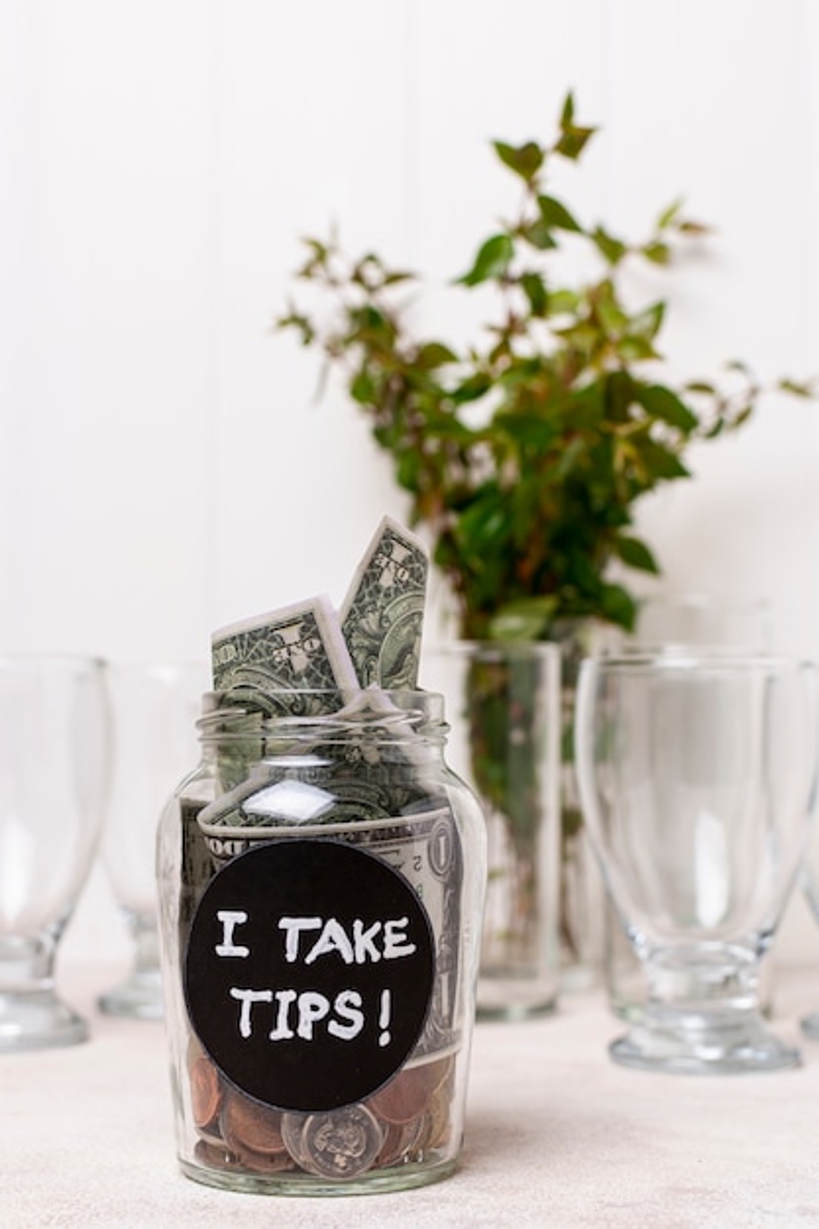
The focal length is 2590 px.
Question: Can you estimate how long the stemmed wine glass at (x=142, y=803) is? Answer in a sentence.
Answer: Lengthwise, the stemmed wine glass at (x=142, y=803) comes in at around 5.3 in.

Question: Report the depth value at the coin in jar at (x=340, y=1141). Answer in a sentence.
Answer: The camera sees the coin in jar at (x=340, y=1141) at a depth of 27.0 in.

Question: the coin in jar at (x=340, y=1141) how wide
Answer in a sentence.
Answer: To grasp the coin in jar at (x=340, y=1141), the gripper must open about 0.9 in.

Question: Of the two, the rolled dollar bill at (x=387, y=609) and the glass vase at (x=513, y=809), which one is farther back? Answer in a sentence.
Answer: Of the pair the rolled dollar bill at (x=387, y=609) and the glass vase at (x=513, y=809), the one farther out is the glass vase.

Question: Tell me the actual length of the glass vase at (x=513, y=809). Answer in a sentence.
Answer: A ruler laid along the glass vase at (x=513, y=809) would read about 5.6 in.

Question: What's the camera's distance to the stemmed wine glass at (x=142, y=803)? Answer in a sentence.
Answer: Seen from the camera, the stemmed wine glass at (x=142, y=803) lies at a depth of 38.6 in.

